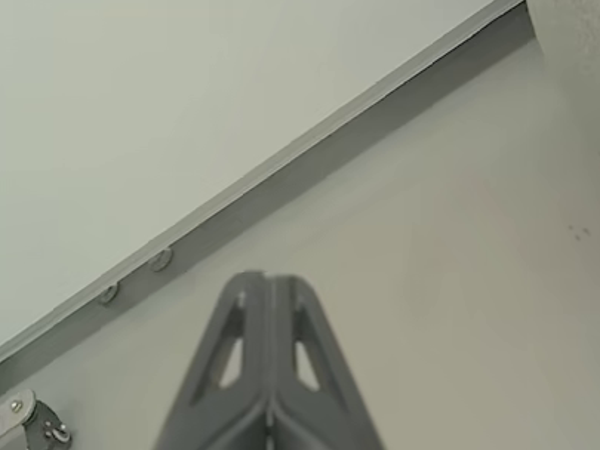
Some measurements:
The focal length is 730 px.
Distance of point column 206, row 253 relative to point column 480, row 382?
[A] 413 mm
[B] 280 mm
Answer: [A] 413 mm
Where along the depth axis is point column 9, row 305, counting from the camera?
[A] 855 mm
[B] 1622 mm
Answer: [A] 855 mm
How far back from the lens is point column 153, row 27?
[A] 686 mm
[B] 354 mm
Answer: [A] 686 mm
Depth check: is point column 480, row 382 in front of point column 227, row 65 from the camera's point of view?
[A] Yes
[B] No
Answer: [A] Yes
